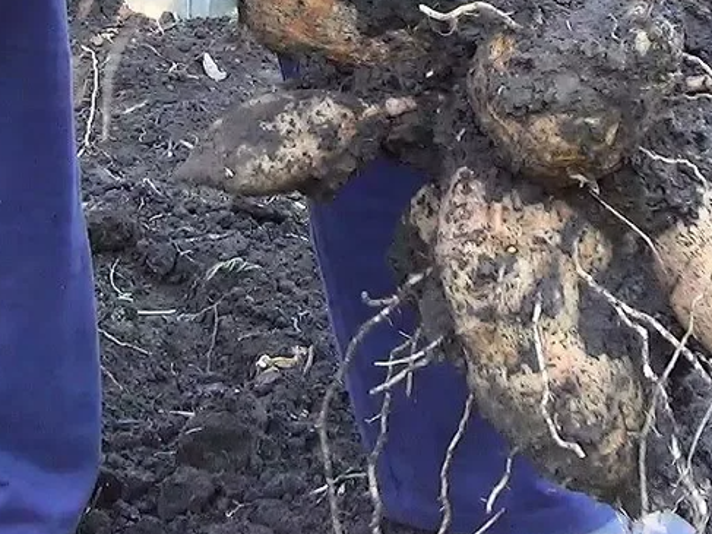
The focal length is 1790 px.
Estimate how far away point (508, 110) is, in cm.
89.7
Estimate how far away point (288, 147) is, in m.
0.937
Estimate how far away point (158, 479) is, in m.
1.237
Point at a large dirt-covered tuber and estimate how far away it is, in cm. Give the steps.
Pixel: (538, 329)
Endpoints: (472, 167), (608, 495)
Size in pixels = √((608 - 472)² + (495 - 167)²) = 355 px
Actual size ≈ 18.4 cm
Distance = focal length × actual size / size in pixels = 1790 × 18.4 / 355 = 92.8 cm
